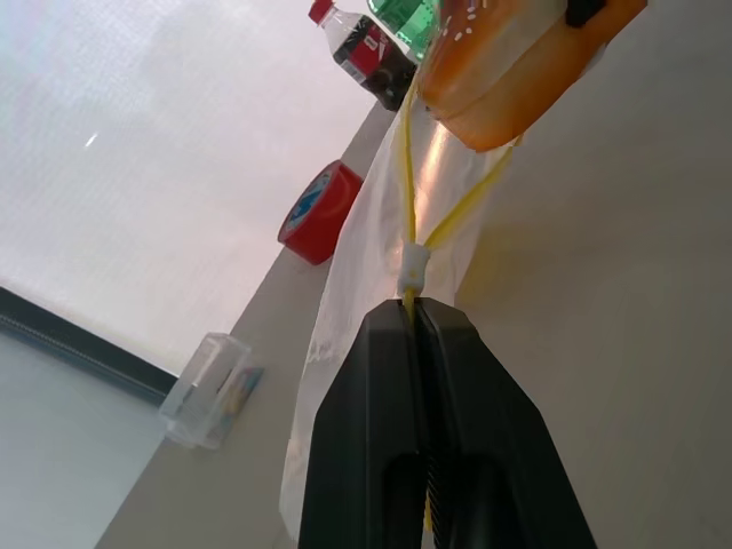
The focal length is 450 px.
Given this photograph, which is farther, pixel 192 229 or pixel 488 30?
pixel 192 229

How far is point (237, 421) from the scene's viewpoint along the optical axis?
441 millimetres

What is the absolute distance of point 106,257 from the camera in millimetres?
822

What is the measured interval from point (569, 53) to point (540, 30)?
0.011 metres

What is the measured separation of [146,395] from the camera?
0.835 metres

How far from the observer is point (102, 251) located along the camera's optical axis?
81.8 cm

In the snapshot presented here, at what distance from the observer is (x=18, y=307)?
0.809 m

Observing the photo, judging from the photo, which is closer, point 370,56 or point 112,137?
point 370,56

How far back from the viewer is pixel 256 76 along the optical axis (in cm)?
84.4

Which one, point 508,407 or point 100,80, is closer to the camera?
point 508,407

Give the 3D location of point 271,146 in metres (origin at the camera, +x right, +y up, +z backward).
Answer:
(-0.183, 0.261, -0.880)

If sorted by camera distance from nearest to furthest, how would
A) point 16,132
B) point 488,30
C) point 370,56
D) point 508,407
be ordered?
1. point 508,407
2. point 488,30
3. point 370,56
4. point 16,132

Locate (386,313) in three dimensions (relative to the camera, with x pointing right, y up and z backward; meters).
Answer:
(0.004, -0.007, -0.087)

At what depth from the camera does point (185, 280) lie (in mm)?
869

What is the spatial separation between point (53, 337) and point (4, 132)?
36.7cm

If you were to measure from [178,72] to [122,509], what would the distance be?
715 mm

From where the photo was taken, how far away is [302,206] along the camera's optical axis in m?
0.539

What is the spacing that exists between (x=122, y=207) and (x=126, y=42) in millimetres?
285

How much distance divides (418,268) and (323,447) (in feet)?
0.173

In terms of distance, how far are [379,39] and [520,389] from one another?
0.539m

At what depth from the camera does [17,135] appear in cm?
75.2

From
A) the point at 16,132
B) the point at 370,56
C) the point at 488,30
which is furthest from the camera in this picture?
the point at 16,132

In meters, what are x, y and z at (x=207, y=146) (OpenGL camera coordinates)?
(-0.296, 0.250, -0.841)
